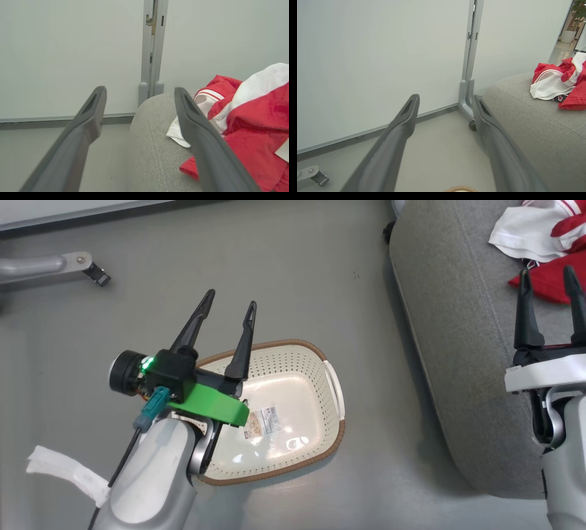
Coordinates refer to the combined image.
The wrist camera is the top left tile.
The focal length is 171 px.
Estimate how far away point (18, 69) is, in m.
0.626
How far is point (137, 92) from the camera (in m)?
0.734
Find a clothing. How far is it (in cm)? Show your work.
Pixel: (276, 119)
Edges: (274, 64), (274, 191)
Span in the image = 191 − 64 = 127 px
Physical span ≈ 15.8 cm
Distance from the camera = focal length × physical span / span in the image = 171 × 15.8 / 127 = 21.3 cm
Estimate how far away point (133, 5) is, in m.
0.578
